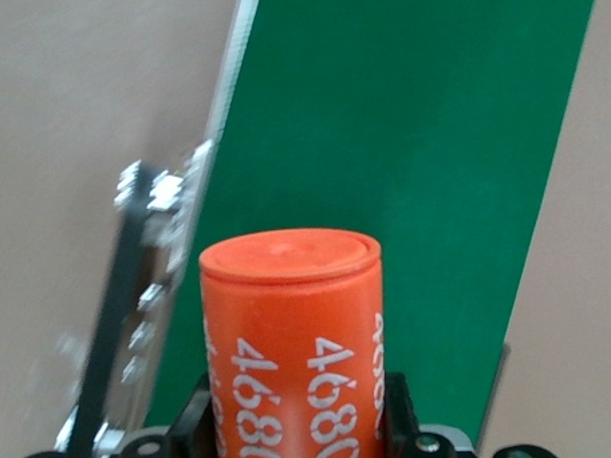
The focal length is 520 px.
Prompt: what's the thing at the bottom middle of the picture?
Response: an orange cylinder with white numbers

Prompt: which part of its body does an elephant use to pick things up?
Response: an elephant picks things up with its trunk.

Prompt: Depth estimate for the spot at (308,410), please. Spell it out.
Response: Five inches.

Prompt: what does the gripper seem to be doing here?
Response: holding or gripping an orange cylinder

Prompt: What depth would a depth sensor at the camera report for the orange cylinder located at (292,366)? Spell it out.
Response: Five inches.

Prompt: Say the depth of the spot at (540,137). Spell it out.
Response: Nine inches.

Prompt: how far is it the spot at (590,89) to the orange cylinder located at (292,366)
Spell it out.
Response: Twelve inches.

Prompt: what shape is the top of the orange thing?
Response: its top is round and mostly flat.

